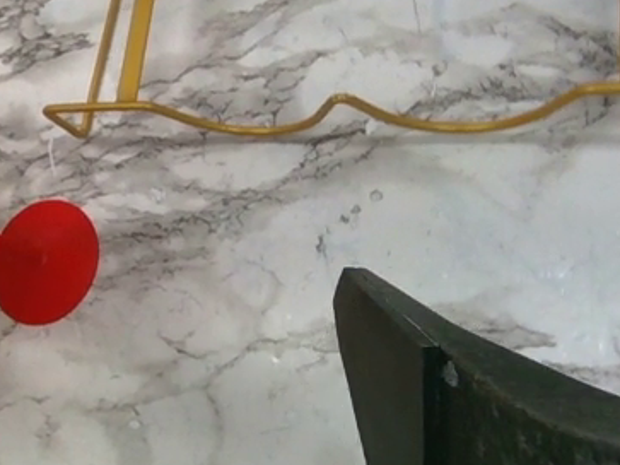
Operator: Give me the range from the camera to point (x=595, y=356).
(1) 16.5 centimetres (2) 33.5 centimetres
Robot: (2) 33.5 centimetres
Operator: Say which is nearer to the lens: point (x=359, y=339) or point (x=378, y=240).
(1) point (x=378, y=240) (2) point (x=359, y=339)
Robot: (2) point (x=359, y=339)
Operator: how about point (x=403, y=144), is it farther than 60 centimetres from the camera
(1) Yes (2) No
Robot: (2) No
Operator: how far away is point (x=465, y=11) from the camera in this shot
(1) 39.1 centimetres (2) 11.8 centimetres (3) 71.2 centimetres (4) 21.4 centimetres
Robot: (1) 39.1 centimetres
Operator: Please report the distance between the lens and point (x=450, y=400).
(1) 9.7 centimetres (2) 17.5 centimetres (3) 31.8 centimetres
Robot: (1) 9.7 centimetres
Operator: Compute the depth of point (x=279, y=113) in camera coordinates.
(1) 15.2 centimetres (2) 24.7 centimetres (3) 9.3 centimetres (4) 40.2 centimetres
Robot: (4) 40.2 centimetres
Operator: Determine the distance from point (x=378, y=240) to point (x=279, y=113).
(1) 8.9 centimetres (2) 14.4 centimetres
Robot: (1) 8.9 centimetres
